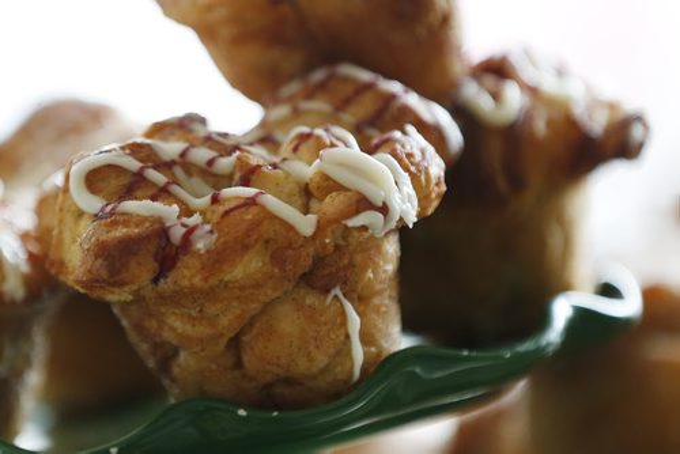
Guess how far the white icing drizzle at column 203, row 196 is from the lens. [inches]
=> I'd estimate 12.3 inches.
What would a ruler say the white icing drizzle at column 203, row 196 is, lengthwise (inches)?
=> Maybe 2.9 inches.
